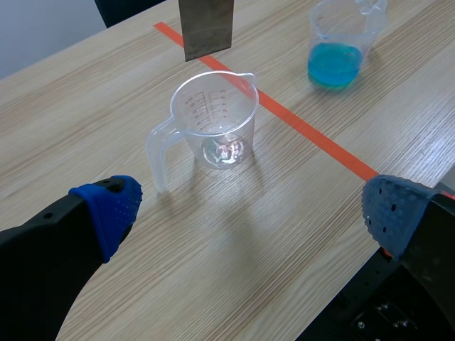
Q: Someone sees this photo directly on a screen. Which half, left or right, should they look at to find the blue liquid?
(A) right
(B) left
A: A
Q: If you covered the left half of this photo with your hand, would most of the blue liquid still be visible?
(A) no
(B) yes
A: B
